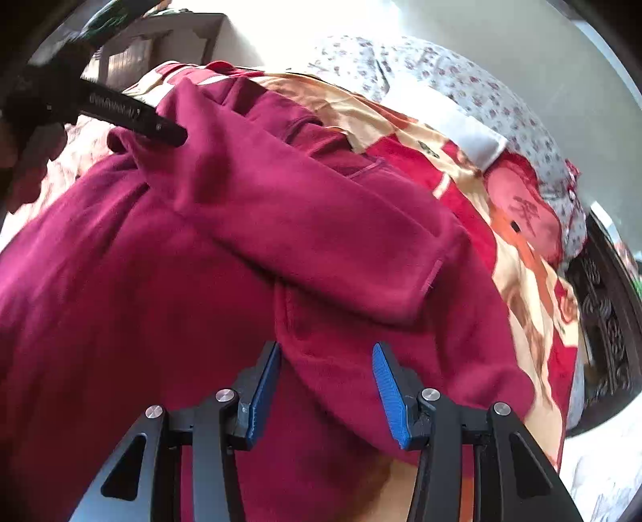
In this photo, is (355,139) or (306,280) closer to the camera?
(306,280)

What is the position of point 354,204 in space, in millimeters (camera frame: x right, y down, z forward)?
(22, -57, 166)

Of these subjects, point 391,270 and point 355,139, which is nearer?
point 391,270

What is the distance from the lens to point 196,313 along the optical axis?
0.132 meters

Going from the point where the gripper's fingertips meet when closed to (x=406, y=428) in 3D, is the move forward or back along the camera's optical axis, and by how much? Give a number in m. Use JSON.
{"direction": "back", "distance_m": 0.064}

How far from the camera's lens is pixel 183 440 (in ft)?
0.201

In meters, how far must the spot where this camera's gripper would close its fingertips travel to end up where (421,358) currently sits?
0.059

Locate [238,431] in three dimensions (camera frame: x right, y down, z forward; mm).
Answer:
(-26, 44, 62)

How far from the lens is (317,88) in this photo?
12.78 inches

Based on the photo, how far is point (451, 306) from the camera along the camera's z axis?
16.2 centimetres

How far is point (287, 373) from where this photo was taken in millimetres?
129

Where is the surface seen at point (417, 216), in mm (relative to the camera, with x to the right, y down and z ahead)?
(79, -57, 192)

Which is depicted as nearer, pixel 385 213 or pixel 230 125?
pixel 385 213

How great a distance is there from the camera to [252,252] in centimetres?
15.5

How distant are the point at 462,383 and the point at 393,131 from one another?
0.411 meters

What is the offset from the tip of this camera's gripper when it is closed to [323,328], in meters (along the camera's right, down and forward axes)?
(-0.001, -0.012, 0.010)

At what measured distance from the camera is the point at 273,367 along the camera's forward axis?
0.319 ft

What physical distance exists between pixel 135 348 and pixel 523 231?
32.53 inches

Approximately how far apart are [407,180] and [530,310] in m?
0.317

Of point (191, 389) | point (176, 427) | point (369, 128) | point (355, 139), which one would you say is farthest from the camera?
point (369, 128)

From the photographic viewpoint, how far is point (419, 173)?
348mm

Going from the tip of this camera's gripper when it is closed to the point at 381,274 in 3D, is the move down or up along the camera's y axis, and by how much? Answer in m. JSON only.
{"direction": "up", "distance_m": 0.043}

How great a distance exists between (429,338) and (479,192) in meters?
0.422

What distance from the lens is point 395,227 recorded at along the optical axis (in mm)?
162

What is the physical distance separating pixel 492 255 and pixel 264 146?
33.2cm

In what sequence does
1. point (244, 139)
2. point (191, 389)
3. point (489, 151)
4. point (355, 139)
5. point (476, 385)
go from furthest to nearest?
point (489, 151) > point (355, 139) > point (244, 139) > point (476, 385) > point (191, 389)

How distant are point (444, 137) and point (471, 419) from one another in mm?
541
